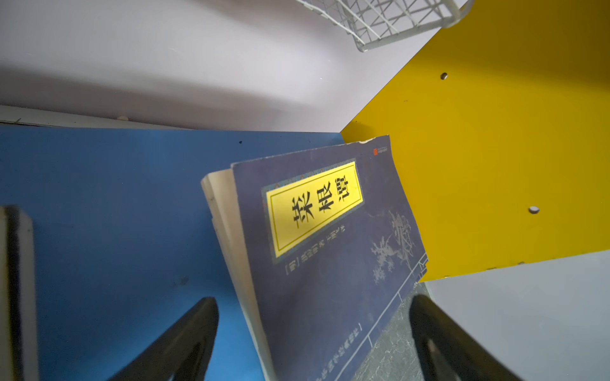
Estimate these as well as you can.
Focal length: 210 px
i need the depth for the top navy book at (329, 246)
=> Approx. 12.7 cm
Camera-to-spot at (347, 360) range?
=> Approx. 11.8 cm
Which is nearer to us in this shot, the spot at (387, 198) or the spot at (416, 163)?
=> The spot at (387, 198)
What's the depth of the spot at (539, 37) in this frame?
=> Approx. 15.0 cm
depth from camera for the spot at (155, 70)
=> Approx. 26.2 cm
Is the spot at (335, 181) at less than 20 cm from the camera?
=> Yep
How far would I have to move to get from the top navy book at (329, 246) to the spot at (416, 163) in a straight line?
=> Approx. 14.3 cm
